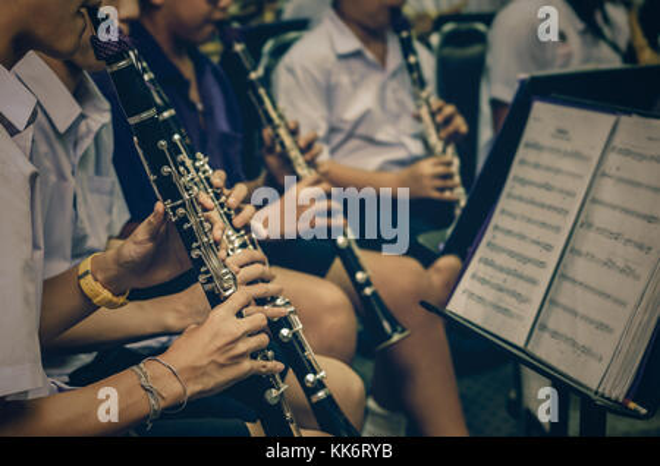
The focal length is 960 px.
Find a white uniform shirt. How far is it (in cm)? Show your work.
Pixel: (72, 179)
Endpoints: (34, 53), (84, 364)
Size in pixels = sqrt((84 - 34)**2 + (364 - 53)**2) = 315 px
Real size ~ 37.4 cm
Depth = focal length * real size / size in pixels = 960 * 37.4 / 315 = 114.0 cm
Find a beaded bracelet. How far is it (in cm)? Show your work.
Pixel: (150, 393)
Endpoints: (140, 364), (150, 428)
Size in pixels = sqrt((150 - 140)**2 + (428 - 364)**2) = 65 px
Real size ~ 6.5 cm
Depth = focal length * real size / size in pixels = 960 * 6.5 / 65 = 96.0 cm
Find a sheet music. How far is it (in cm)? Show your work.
Pixel: (533, 219)
Endpoints: (486, 327), (580, 110)
Size in pixels = sqrt((580 - 486)**2 + (327 - 110)**2) = 236 px
Real size ~ 27.3 cm
Depth = focal length * real size / size in pixels = 960 * 27.3 / 236 = 111.1 cm
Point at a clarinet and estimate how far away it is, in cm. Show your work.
Pixel: (187, 208)
Endpoints: (96, 9), (286, 434)
Size in pixels = sqrt((286 - 96)**2 + (434 - 9)**2) = 466 px
Real size ~ 50.7 cm
Depth = focal length * real size / size in pixels = 960 * 50.7 / 466 = 104.4 cm
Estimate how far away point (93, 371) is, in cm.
111.4
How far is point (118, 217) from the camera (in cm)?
124.3
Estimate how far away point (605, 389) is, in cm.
98.9
